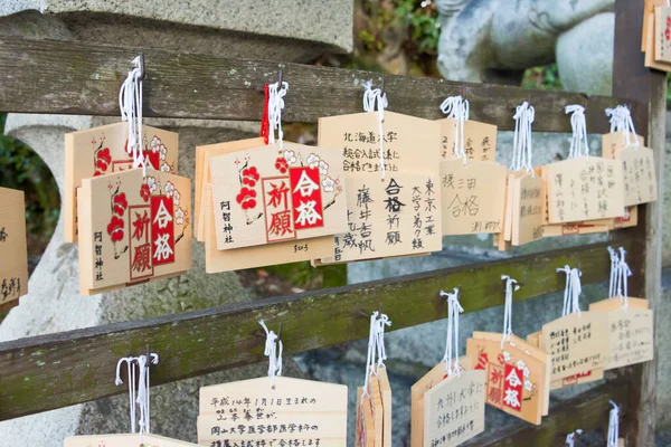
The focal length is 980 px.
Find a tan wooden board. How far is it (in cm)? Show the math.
Pixel: (110, 160)
Endpoints: (65, 183), (173, 132)
Span in pixels = √((173 − 65)² + (183 − 132)²) = 119 px
Actual span ≈ 11.5 cm
Depth = focal length × actual span ÷ span in pixels = 980 × 11.5 ÷ 119 = 94.7 cm
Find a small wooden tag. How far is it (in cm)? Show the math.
Pixel: (277, 195)
Endpoints: (213, 202), (343, 187)
Span in pixels = √((343 − 213)² + (202 − 187)²) = 131 px
Actual span ≈ 13.5 cm
Depth = focal length × actual span ÷ span in pixels = 980 × 13.5 ÷ 131 = 101.0 cm
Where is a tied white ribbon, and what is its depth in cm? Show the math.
Pixel: (133, 113)
Endpoints: (133, 60), (142, 174)
Span in pixels = √((142 − 133)² + (174 − 60)²) = 114 px
Actual span ≈ 11.2 cm
Depth = focal length × actual span ÷ span in pixels = 980 × 11.2 ÷ 114 = 96.3 cm
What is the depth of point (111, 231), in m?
0.924
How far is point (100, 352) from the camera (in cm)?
98.6
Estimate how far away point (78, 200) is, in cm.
91.1
